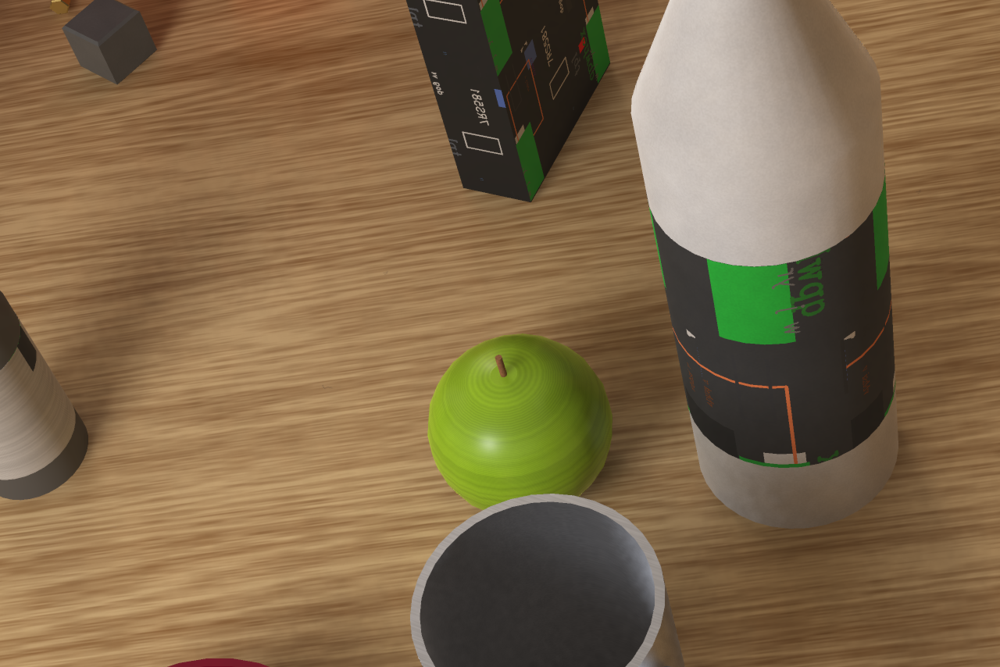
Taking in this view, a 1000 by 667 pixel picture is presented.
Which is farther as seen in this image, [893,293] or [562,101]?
[562,101]

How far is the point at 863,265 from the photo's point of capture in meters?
0.589

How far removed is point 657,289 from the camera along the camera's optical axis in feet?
2.527

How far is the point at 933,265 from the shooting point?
2.460ft

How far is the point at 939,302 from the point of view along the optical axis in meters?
0.738

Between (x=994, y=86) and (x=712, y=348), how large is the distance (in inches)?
10.35

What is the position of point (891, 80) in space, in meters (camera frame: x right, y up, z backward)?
(0.173, 0.112, -0.819)

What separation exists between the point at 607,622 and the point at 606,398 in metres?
0.097

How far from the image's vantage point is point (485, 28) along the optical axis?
29.00 inches

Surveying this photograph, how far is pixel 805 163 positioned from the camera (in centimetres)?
54.1

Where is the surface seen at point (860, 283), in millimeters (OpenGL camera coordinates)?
(115, 16, -593)

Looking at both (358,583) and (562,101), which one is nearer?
(358,583)

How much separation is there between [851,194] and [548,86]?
266 mm

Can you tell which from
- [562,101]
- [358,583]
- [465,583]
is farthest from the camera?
[562,101]

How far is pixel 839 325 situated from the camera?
600mm

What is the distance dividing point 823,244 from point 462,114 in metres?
0.255

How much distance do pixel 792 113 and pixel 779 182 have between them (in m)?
0.021

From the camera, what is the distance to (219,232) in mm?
841

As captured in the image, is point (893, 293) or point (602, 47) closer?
point (893, 293)

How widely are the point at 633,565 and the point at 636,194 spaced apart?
263mm

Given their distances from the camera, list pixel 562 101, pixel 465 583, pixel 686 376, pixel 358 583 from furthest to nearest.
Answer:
pixel 562 101, pixel 358 583, pixel 686 376, pixel 465 583

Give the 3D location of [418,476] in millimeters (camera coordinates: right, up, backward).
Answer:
(-32, -56, -734)

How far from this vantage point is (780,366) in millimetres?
610
